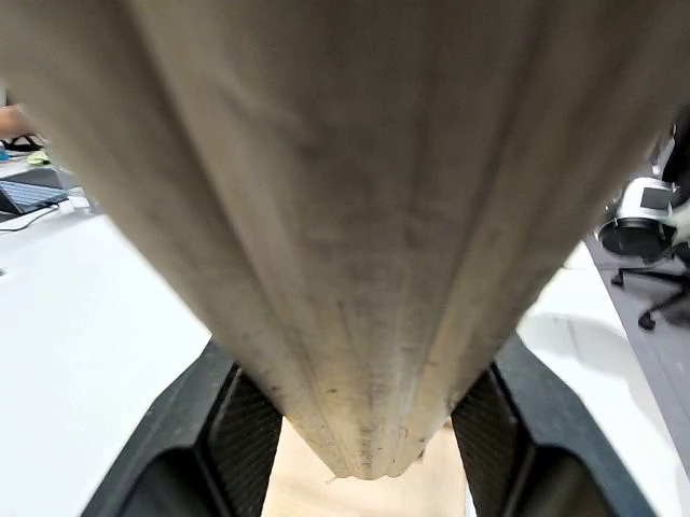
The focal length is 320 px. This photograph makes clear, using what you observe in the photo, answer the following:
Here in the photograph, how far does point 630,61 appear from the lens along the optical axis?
0.030 metres

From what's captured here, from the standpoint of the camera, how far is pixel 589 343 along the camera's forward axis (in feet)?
1.204

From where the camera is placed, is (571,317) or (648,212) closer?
(648,212)

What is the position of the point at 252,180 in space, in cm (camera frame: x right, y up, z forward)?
(-1.2, 1.1, 3.7)

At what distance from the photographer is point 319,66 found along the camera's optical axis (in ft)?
0.099

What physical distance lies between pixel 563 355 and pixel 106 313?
0.548 m

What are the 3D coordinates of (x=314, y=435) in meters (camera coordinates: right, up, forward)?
(-0.011, -0.040, 0.084)

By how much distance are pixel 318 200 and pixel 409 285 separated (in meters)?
0.017

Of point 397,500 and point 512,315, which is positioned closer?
point 512,315

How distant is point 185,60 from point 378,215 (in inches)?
0.95

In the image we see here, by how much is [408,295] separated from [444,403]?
1.38 inches

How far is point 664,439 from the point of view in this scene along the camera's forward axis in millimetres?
278

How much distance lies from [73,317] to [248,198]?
1.685ft

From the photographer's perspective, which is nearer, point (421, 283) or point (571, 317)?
point (421, 283)

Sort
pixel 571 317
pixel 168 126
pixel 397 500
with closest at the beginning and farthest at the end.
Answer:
pixel 168 126 → pixel 397 500 → pixel 571 317

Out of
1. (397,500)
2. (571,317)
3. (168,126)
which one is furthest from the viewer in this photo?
(571,317)

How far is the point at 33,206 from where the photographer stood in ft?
2.306

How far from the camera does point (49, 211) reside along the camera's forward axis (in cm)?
69.0

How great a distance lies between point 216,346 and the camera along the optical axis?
0.218 ft

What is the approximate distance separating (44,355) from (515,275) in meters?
0.492

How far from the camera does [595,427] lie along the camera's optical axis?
0.053 meters

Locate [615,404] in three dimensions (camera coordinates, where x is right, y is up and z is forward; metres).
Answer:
(0.242, -0.117, 0.305)

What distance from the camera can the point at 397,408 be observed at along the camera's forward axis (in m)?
0.068
